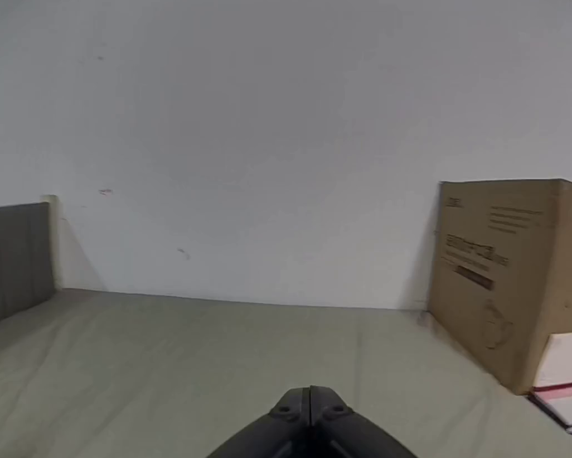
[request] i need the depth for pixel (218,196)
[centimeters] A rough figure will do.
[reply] Looks like 110 cm.
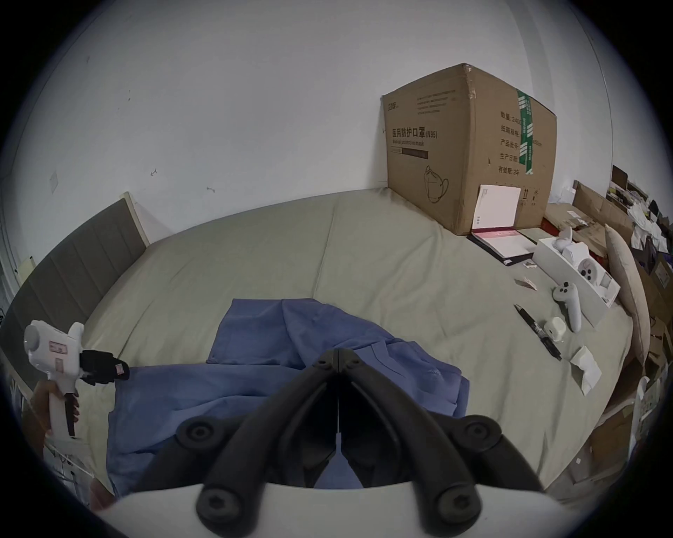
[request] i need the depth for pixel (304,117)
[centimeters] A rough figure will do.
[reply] Looks like 74 cm.
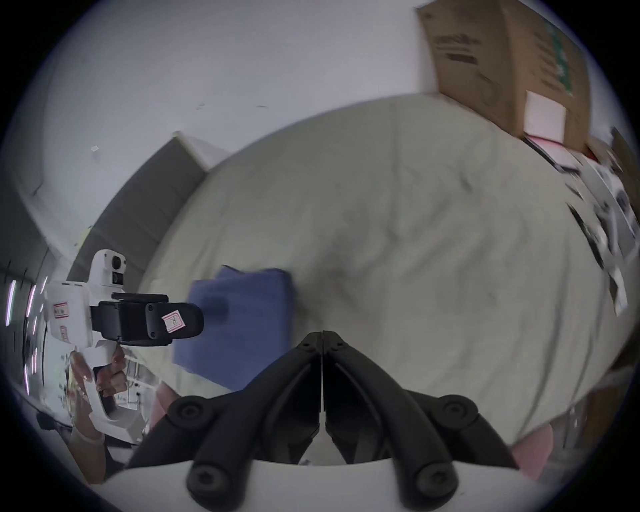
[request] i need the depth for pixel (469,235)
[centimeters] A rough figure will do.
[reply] Looks like 21 cm.
